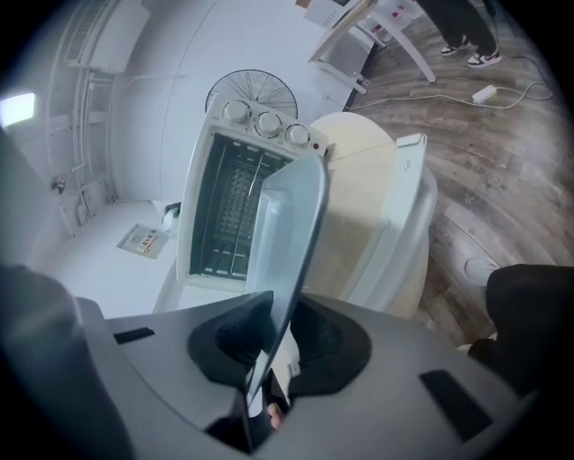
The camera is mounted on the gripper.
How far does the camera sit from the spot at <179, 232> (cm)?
23.2 centimetres.
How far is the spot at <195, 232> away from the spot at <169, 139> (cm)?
188.7 centimetres.
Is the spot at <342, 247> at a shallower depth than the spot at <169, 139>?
Yes.
